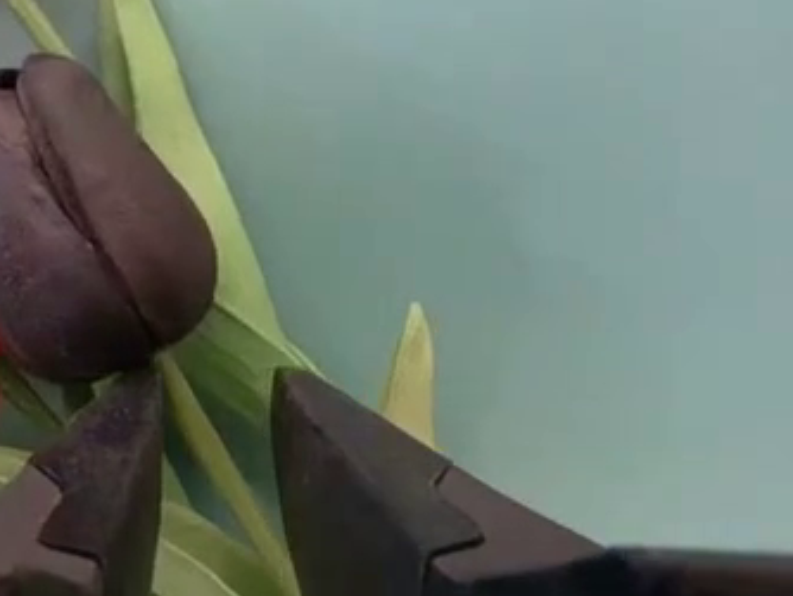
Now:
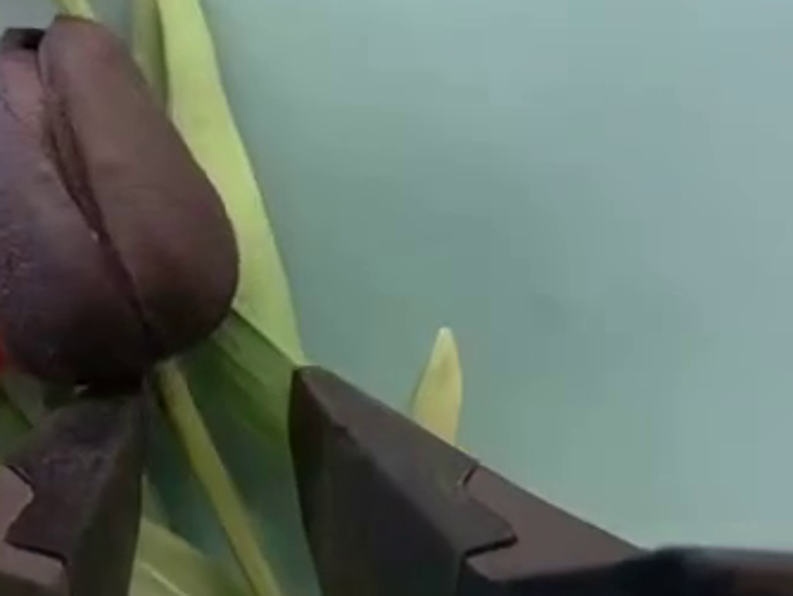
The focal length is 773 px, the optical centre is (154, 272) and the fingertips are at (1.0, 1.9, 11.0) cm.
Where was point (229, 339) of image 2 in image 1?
[212, 328]
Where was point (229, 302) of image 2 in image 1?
[211, 296]
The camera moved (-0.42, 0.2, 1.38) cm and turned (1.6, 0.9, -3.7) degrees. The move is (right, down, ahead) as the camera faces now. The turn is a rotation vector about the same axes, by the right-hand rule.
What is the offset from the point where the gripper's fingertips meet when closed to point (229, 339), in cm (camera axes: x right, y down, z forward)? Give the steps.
Match in image 1: (212, 328)
Lens distortion: small
Corrected for the turn = (212, 328) rotated by (-1.6, -0.9, 3.7) degrees = (196, 353)
Parallax in x = 196 − 229 = -33 px
Pixels from centre = 196 − 154 = 42 px
Depth = (focal length × move right − pixels from centre × move ahead) / parallax = (773 × (-0.42) − 42 × 1.38) / (-33) = (-324.66 − 57.96) / (-33) = -382.62 / (-33) = 11.6 cm
Right of the camera = (x − centre x) × depth / focal length = (229 − 154) × 11.6 / 773 = 1.1 cm
Down from the camera = (y − centre y) × depth / focal length = (339 − 272) × 11.6 / 773 = 1.0 cm
Offset = (right, down, depth) − fingertips = (1.1, 1.0, 11.6) − (1.0, 1.9, 11.0) = (0.1, -0.9, 0.6) cm
Between the fingers? maybe
